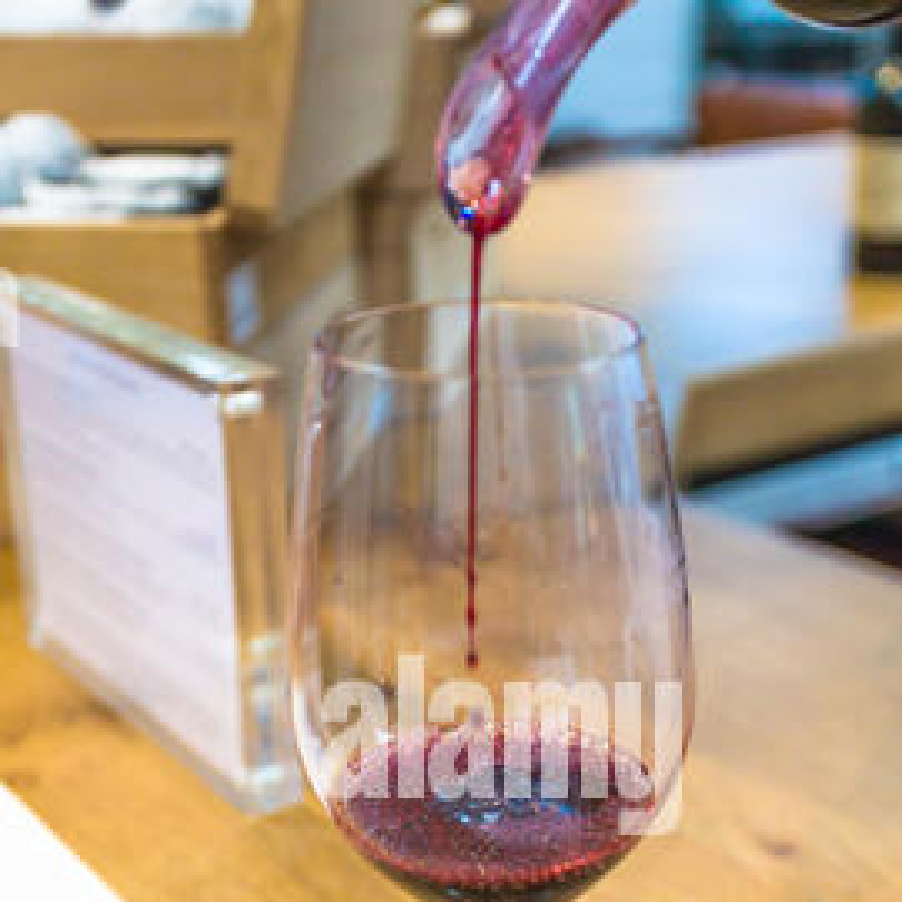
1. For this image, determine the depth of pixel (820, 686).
996 mm
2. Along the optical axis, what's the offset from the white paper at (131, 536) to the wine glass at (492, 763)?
-303 mm
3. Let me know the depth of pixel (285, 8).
1025 mm
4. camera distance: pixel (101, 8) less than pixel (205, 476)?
no
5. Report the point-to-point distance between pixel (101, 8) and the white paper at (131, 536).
368 mm
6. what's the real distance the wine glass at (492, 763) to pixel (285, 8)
496 mm
